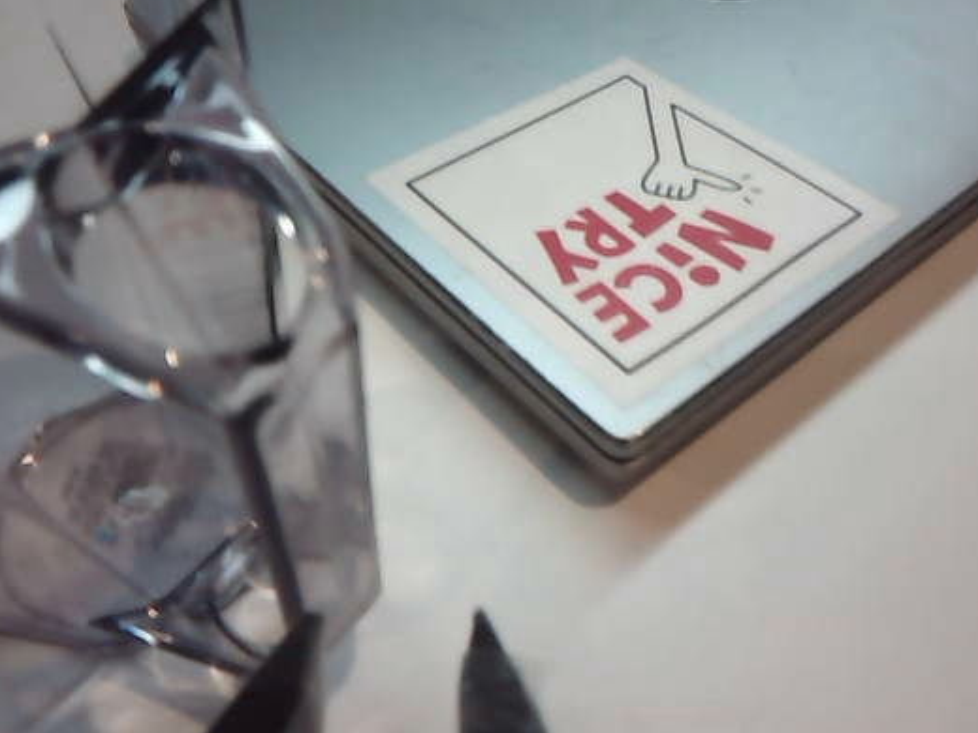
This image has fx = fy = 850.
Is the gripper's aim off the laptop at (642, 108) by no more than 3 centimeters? No
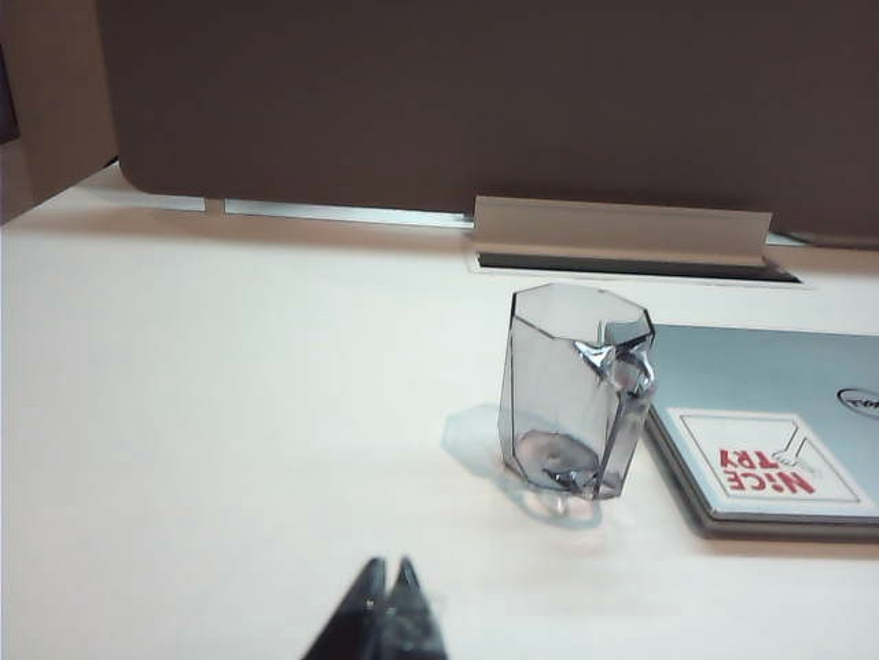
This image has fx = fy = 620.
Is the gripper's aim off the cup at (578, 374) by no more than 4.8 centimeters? No
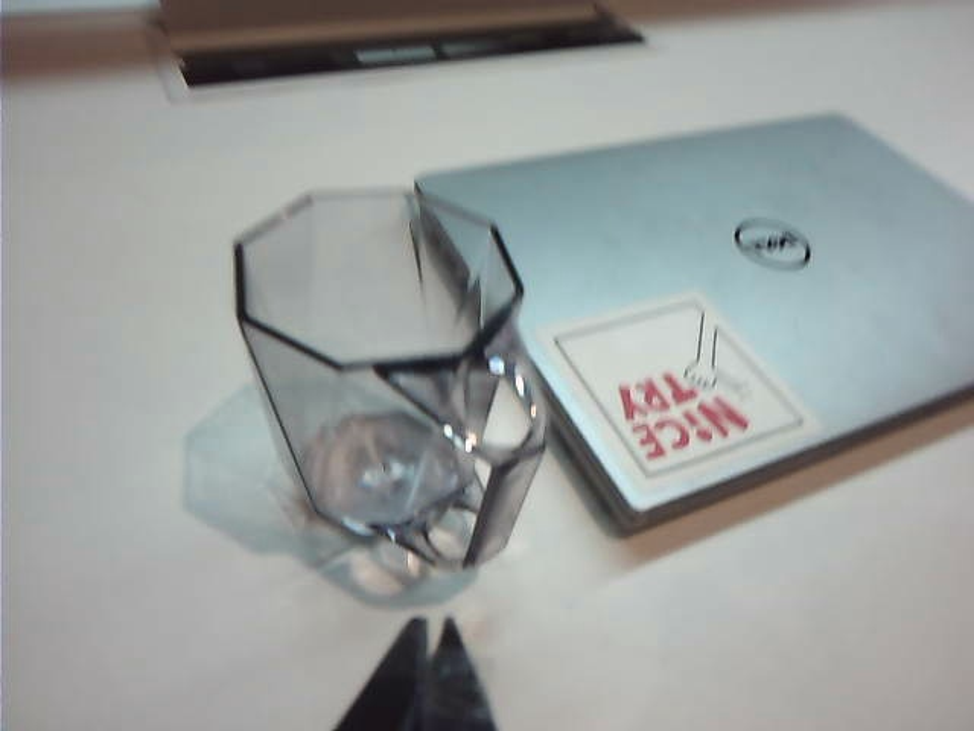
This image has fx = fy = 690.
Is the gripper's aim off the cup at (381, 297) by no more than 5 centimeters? Yes
